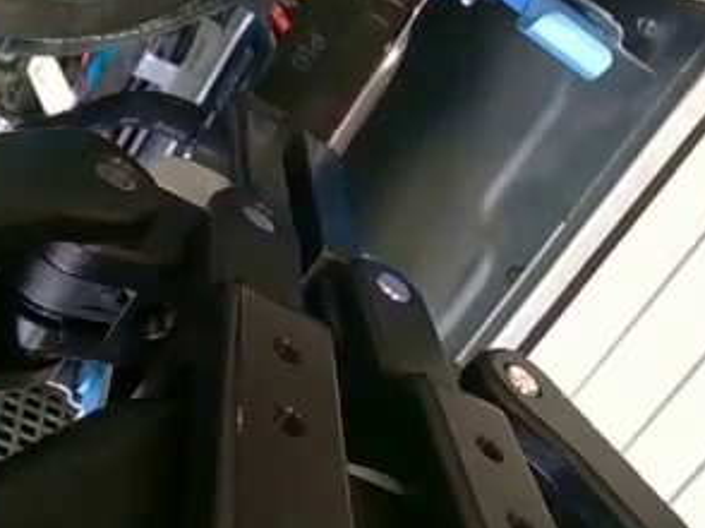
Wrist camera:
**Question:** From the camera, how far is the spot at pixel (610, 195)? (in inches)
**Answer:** 6.9 in

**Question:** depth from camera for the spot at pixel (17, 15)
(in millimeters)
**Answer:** 136 mm

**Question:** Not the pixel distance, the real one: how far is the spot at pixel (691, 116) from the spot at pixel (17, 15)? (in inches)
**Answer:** 4.4 in

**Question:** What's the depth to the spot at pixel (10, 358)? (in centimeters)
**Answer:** 10.5 cm

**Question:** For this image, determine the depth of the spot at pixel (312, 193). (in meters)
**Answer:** 0.146 m

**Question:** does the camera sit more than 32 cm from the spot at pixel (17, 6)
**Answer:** Nope

